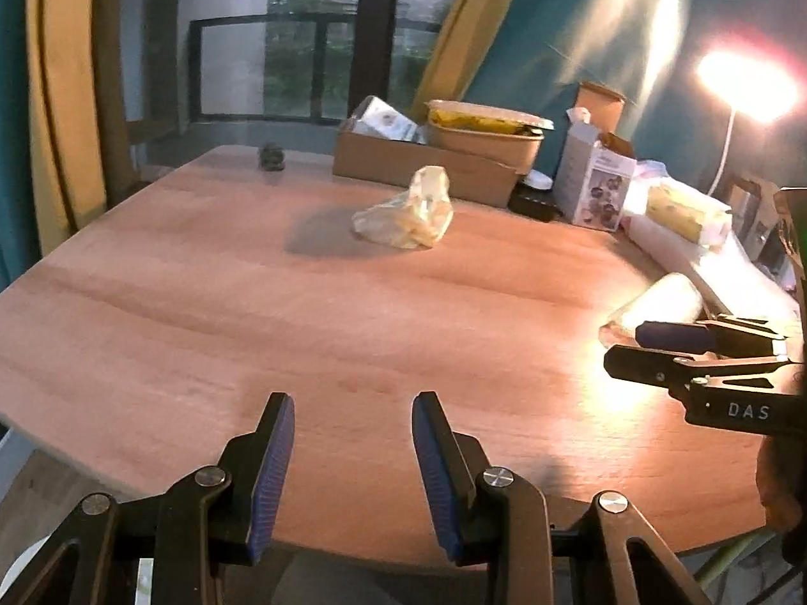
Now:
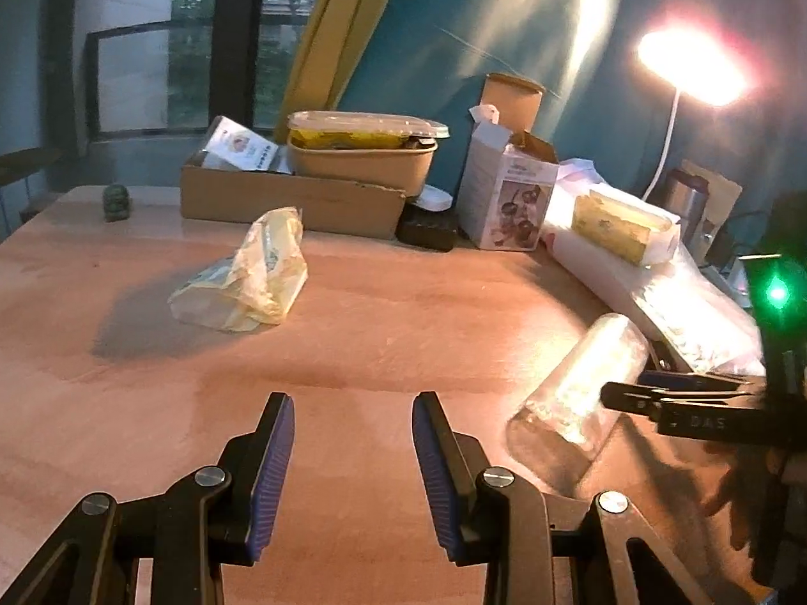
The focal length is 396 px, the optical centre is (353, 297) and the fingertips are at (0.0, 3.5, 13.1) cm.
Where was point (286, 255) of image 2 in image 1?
[438, 199]
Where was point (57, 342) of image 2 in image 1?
[247, 242]
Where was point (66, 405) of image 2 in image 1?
[268, 280]
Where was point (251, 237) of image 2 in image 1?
[417, 180]
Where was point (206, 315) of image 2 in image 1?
[379, 233]
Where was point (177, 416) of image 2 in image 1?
[364, 294]
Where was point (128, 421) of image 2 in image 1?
[327, 293]
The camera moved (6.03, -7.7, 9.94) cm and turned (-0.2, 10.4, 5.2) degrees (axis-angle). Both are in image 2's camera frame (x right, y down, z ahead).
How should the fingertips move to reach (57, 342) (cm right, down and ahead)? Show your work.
Same point in image 1: (247, 242)
Lens distortion: too large to triangulate
Estimated depth ≈ 24.6 cm
Right of the camera ≈ -23.3 cm
Down from the camera ≈ 3.6 cm
From the fingertips = (right, down, depth) - fingertips = (-23.3, 3.6, 24.6) - (0.0, 3.5, 13.1) = (-23.3, 0.1, 11.5) cm
Between the fingers? no
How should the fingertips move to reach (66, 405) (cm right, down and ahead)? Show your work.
Same point in image 1: (268, 280)
Lens distortion: too large to triangulate
Estimated depth ≈ 20.4 cm
Right of the camera ≈ -19.0 cm
Down from the camera ≈ 7.2 cm
From the fingertips = (right, down, depth) - fingertips = (-19.0, 7.2, 20.4) - (0.0, 3.5, 13.1) = (-19.0, 3.7, 7.3) cm
Between the fingers? no
